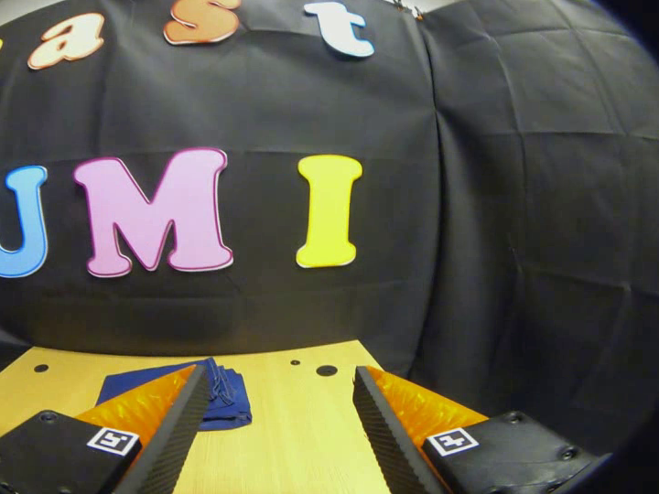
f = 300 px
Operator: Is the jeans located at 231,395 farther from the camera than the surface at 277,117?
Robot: nope
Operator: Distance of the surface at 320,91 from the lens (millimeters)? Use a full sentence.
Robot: The surface at 320,91 lies at roughly 679 millimeters from the camera.
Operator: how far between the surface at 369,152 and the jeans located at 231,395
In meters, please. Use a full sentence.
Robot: The straight-line distance between the surface at 369,152 and the jeans located at 231,395 is 0.775 meters.
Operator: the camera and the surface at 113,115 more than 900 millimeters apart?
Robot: nope
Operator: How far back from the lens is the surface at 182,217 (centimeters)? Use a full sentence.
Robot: In this image, the depth of the surface at 182,217 is roughly 59.6 centimeters.
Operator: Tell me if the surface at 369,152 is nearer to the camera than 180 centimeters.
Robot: yep
